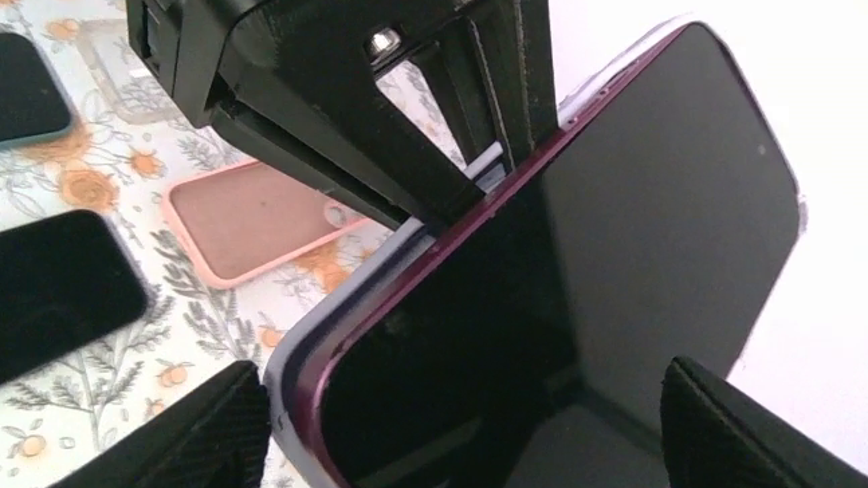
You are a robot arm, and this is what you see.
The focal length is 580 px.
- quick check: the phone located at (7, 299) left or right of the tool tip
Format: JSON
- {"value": "left"}
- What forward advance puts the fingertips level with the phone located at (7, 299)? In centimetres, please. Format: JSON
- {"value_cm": 15.2}
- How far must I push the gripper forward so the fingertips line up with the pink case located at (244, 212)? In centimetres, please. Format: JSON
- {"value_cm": 27.0}
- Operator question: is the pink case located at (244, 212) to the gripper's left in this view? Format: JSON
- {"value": true}
